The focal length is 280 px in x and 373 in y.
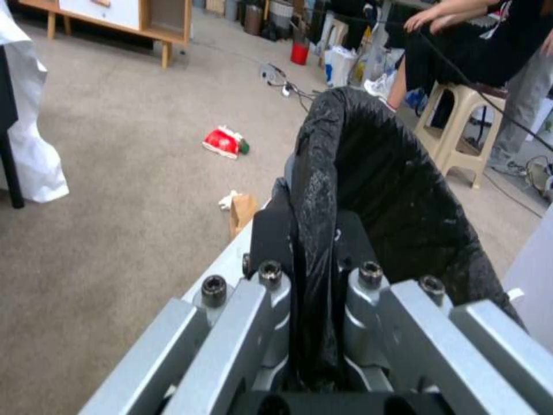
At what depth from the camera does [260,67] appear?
8.451 ft

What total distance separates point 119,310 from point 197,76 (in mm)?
1582

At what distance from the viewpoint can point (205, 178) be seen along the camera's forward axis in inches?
44.15

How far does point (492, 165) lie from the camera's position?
220.8cm

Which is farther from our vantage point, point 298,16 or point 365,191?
point 298,16

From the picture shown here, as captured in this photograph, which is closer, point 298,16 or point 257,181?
point 257,181

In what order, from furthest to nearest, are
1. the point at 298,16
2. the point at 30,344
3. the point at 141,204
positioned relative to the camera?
the point at 298,16, the point at 141,204, the point at 30,344

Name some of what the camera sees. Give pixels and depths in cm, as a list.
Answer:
- bin [391,190]: 21.4 cm

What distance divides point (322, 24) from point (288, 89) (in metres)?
2.238

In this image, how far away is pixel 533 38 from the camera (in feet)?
4.823

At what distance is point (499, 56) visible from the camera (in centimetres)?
154.0

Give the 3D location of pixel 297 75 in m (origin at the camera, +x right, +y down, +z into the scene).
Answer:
(0.195, -0.960, 2.733)

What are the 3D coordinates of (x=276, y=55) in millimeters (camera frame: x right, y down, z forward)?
(-15, -1266, 3118)

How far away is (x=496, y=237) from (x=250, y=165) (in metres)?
1.255

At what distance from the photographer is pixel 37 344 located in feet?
1.865

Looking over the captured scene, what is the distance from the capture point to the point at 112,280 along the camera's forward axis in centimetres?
71.2

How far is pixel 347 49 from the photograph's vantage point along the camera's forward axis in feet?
9.281

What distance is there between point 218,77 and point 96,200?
1376 mm
